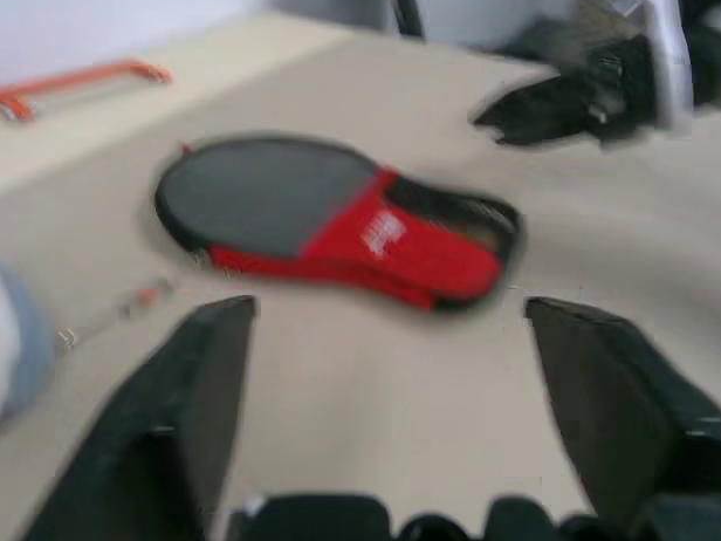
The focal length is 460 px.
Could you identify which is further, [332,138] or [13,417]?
[332,138]

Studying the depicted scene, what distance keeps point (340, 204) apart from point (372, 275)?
0.09 m

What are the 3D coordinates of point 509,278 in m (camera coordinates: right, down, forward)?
(0.100, 0.005, 0.310)

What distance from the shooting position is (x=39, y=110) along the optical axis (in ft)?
1.73

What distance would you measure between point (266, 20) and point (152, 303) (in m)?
0.75

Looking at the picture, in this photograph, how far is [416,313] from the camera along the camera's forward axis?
283mm

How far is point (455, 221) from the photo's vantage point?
0.34 m

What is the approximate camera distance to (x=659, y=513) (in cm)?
5.2

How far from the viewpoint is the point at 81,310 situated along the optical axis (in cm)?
28.0

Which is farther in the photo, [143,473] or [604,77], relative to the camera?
[604,77]

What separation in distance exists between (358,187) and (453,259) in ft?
0.39

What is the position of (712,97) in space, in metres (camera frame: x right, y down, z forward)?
(0.207, -0.102, 0.271)

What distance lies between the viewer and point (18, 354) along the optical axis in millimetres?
223

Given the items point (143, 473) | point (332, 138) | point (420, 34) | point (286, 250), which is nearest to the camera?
point (143, 473)

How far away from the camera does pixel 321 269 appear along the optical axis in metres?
0.30

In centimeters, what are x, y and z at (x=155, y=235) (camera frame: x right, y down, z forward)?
(-15.4, -2.6, 34.2)

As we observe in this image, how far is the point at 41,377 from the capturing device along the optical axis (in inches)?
9.32

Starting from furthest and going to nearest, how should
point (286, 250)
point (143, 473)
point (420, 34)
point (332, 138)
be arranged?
point (420, 34) > point (332, 138) > point (286, 250) > point (143, 473)

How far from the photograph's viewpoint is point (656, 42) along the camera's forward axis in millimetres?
255

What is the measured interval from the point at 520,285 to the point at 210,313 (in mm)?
257

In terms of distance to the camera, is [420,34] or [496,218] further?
[420,34]

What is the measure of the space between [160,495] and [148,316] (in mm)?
236

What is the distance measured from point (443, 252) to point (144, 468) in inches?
10.11
